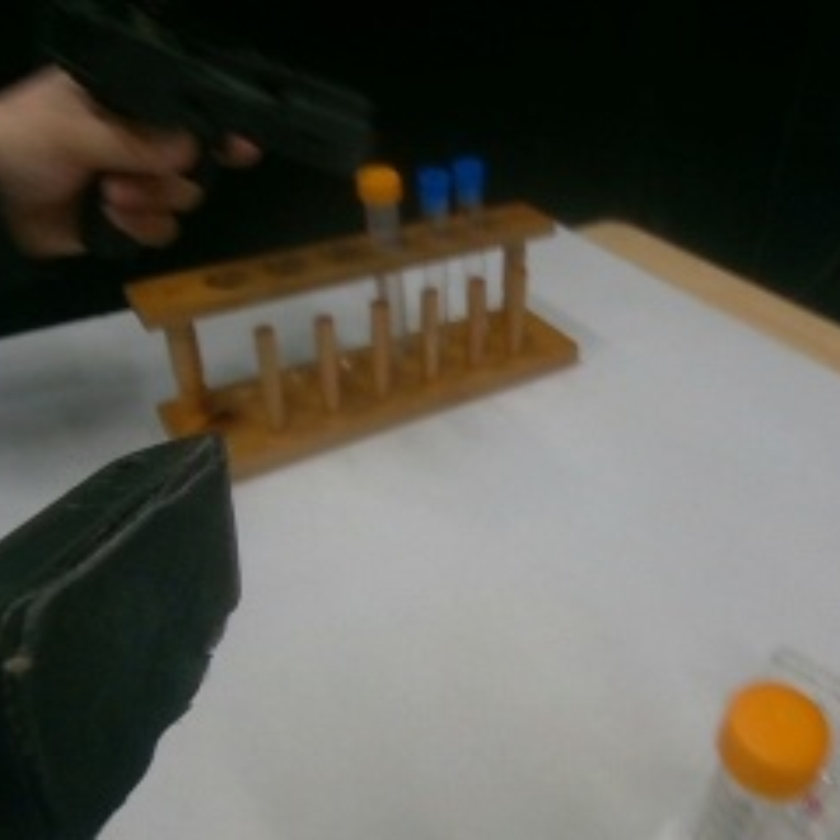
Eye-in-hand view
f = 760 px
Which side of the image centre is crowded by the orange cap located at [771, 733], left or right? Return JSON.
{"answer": "right"}
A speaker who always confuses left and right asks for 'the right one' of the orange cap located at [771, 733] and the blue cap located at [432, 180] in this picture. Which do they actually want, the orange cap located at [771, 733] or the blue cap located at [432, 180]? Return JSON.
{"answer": "the blue cap"}
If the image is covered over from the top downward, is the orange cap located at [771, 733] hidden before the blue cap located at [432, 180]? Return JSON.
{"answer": "no"}
